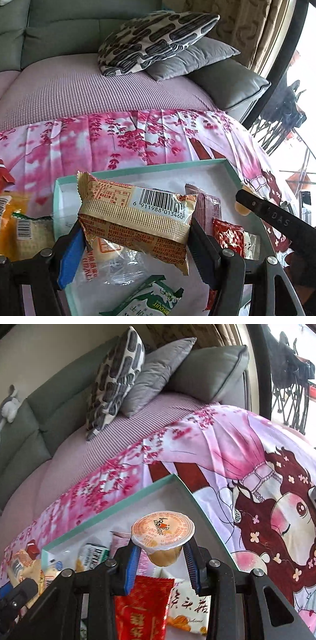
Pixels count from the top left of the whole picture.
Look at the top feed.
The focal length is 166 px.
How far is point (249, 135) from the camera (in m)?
0.417
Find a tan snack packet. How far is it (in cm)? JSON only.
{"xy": [136, 216], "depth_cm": 9.9}
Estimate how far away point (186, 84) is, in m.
0.499
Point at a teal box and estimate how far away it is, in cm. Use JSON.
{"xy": [144, 168], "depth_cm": 22.8}
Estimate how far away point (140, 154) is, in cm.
27.5
